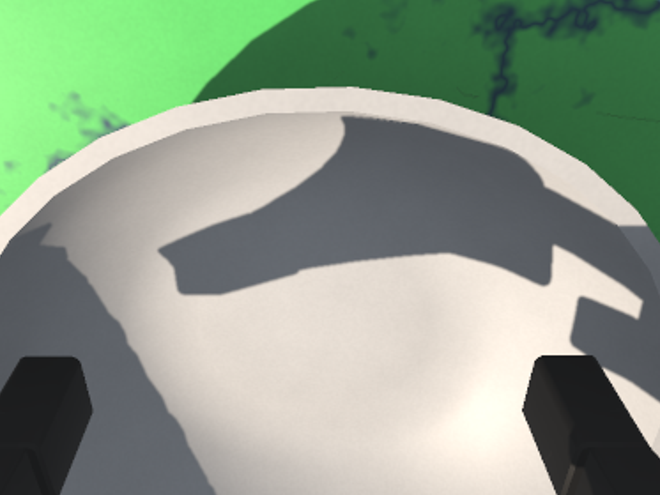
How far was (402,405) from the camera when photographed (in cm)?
14.1

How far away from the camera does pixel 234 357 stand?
0.132 meters

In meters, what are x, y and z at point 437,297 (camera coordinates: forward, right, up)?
(0.125, 0.022, -0.010)

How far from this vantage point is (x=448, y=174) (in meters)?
0.099

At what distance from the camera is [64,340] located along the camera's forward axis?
0.369 ft

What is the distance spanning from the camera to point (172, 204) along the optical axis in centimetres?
10.4

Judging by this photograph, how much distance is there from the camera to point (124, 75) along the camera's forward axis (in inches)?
4.01

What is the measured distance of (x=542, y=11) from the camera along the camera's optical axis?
3.91 inches

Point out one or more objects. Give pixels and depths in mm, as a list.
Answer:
- bowl (317, 327): 128 mm

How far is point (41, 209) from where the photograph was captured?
79mm

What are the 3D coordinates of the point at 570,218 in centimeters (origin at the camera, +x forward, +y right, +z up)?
(9.3, 3.6, 0.4)
